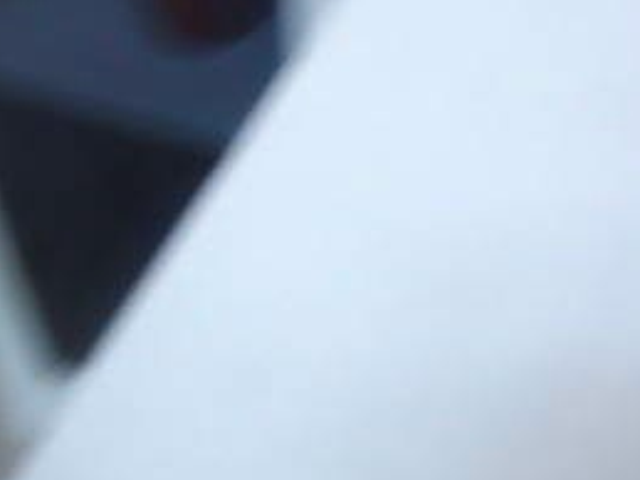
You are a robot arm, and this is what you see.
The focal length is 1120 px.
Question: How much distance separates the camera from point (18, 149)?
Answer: Around 31.6in.

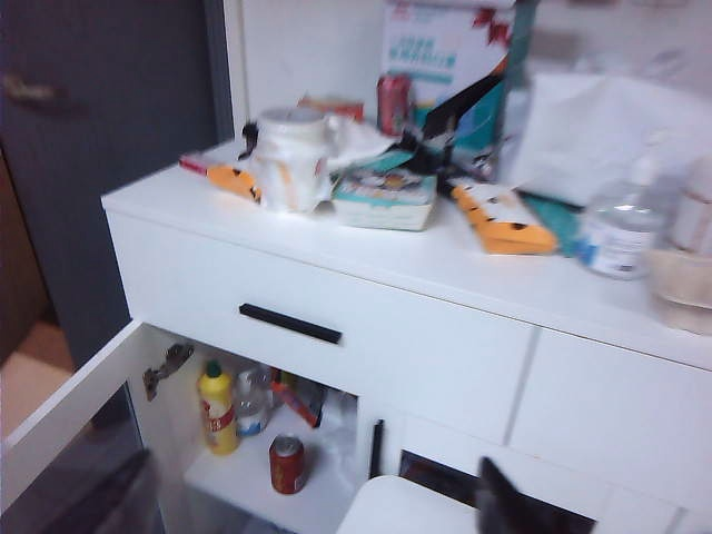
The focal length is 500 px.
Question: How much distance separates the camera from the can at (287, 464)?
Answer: Around 38.0in.

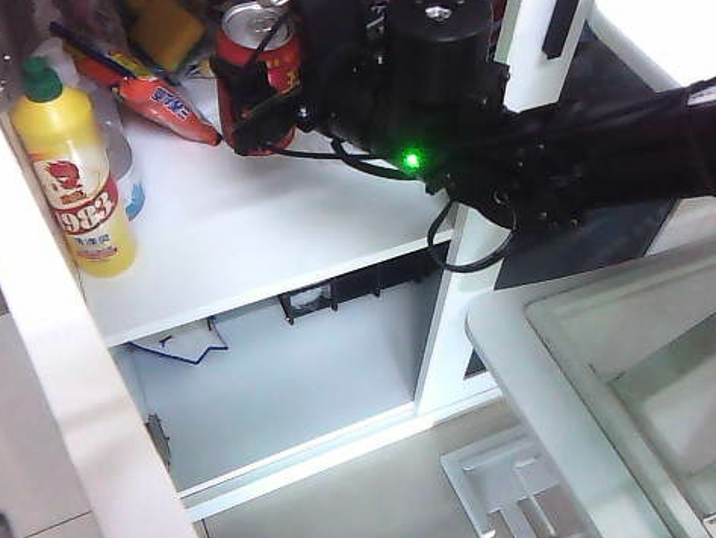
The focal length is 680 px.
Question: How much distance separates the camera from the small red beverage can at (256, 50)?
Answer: Around 19.1in.

